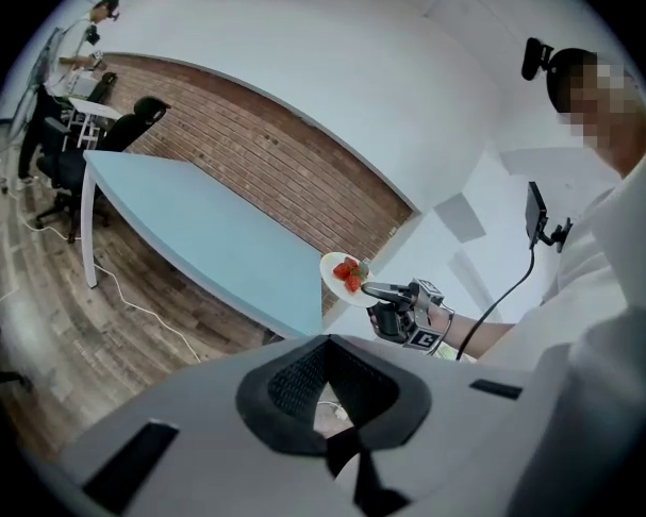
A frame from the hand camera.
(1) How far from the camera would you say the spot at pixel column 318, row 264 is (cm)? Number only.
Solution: 93.3
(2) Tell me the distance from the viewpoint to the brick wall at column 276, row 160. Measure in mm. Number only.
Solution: 942
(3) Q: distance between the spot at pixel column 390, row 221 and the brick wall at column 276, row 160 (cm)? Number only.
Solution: 90.0
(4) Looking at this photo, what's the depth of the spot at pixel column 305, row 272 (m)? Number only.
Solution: 0.727
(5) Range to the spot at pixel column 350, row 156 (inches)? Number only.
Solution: 37.3
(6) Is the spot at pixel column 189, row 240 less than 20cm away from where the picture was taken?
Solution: nope
